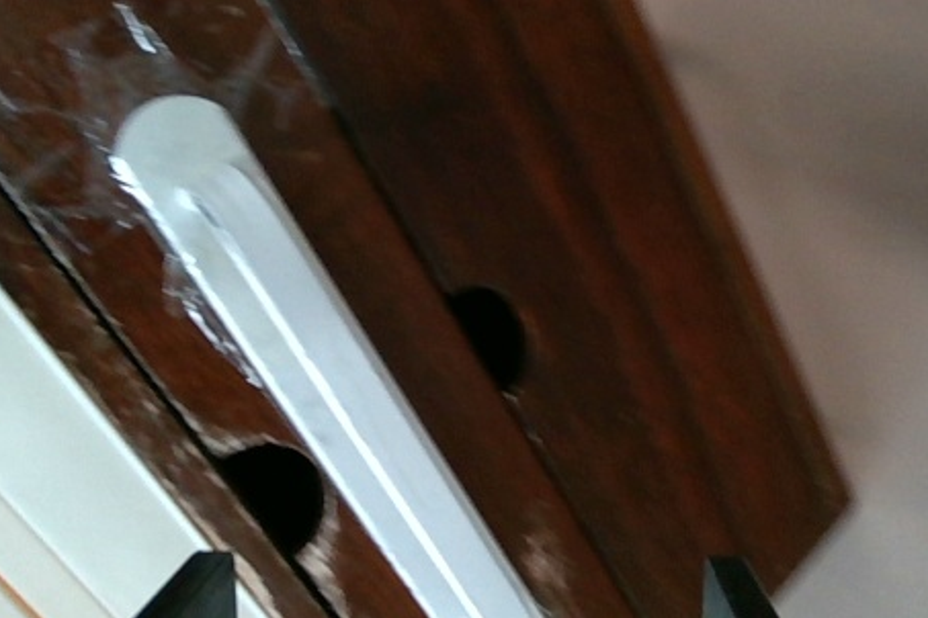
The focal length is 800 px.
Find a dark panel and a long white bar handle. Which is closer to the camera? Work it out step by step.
Dark panel: pixel (580, 179), depth ~ 28.7 cm
Long white bar handle: pixel (324, 385), depth ~ 23.0 cm
Comparison: 23.0 < 28.7
Closer: long white bar handle
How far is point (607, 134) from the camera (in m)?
0.29
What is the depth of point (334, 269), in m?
0.23
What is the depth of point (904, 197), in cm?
25.0
